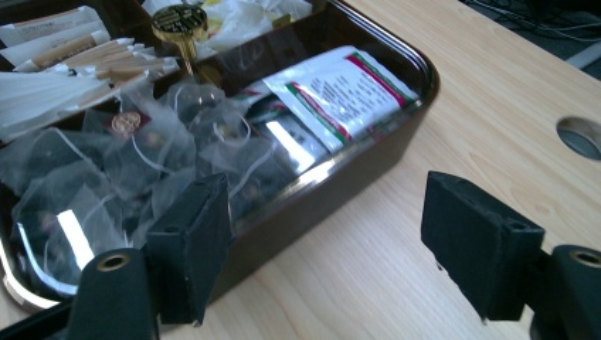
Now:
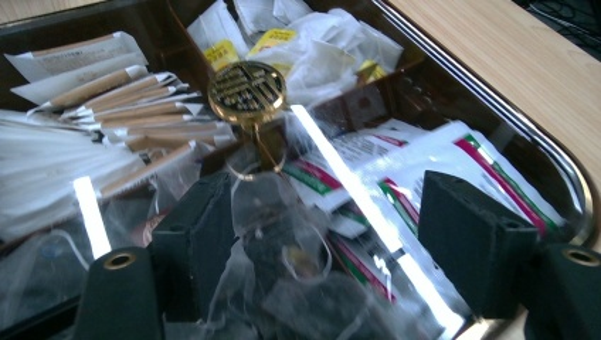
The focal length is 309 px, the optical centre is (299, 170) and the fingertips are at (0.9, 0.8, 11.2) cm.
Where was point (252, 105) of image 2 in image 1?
[183, 28]
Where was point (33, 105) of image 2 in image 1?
[17, 66]
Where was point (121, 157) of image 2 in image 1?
[92, 83]
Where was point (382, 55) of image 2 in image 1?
[296, 11]
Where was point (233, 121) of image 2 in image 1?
[170, 39]
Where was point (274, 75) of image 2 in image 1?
[198, 11]
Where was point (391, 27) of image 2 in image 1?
out of view
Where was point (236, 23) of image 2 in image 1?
out of view
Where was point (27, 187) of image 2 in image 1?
[18, 107]
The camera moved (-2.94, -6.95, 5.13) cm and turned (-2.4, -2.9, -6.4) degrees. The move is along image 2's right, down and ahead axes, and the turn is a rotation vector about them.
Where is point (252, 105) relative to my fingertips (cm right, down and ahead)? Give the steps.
In image 1: (183, 28)
Lens distortion: small
Corrected for the turn = (183, 28) rotated by (2.4, 2.9, 6.4) degrees = (215, 3)
Shift in y = 3 − 105 = -102 px
Pixels from centre = 3 − 170 = -167 px
Depth = (focal length × move down − pixels from centre × move ahead) / shift = (309 × (-6.95) − (-167) × 5.13) / (-102) = (-2147.55 − (-856.71)) / (-102) = -1290.84 / (-102) = 12.7 cm
Right of the camera = (x − centre x) × depth / focal length = (252 − 299) × 12.7 / 309 = -1.9 cm
Down from the camera = (y − centre y) × depth / focal length = (105 − 170) × 12.7 / 309 = -2.7 cm
From the fingertips = (right, down, depth) − fingertips = (-1.9, -2.7, 12.7) − (0.9, 0.8, 11.2) = (-2.8, -3.5, 1.5) cm
Would the fingertips close on that exact spot? no
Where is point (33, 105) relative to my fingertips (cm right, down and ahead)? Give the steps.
In image 1: (17, 66)
Lens distortion: small
Corrected for the turn = (17, 66) rotated by (2.4, 2.9, 6.4) degrees = (53, 27)
Shift in y = 27 − 105 = -78 px
Pixels from centre = 27 − 170 = -143 px
Depth = (focal length × move down − pixels from centre × move ahead) / shift = (309 × (-6.95) − (-143) × 5.13) / (-78) = (-2147.55 − (-733.59)) / (-78) = -1413.96 / (-78) = 18.1 cm
Right of the camera ≈ -15.8 cm
Down from the camera ≈ -3.9 cm
From the fingertips = (right, down, depth) − fingertips = (-15.8, -3.9, 18.1) − (0.9, 0.8, 11.2) = (-16.7, -4.7, 6.9) cm
Would the fingertips close on that exact spot? no
